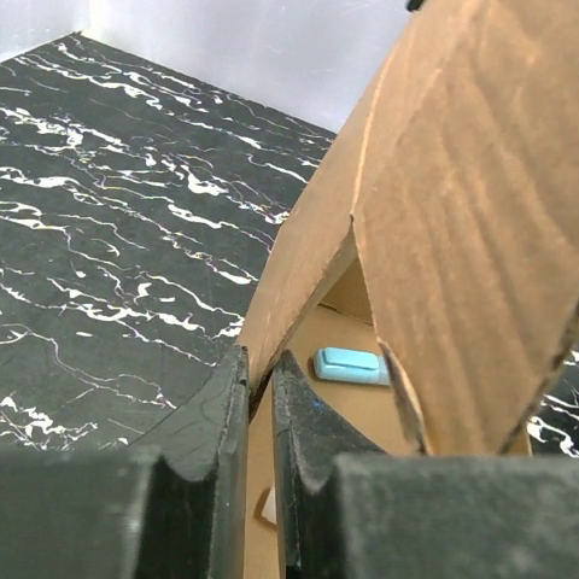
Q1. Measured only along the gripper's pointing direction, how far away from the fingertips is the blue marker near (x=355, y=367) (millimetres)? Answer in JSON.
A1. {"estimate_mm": 120}

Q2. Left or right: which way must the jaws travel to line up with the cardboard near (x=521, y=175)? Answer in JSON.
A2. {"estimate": "right"}

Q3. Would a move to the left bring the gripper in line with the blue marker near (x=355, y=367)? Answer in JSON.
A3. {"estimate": false}

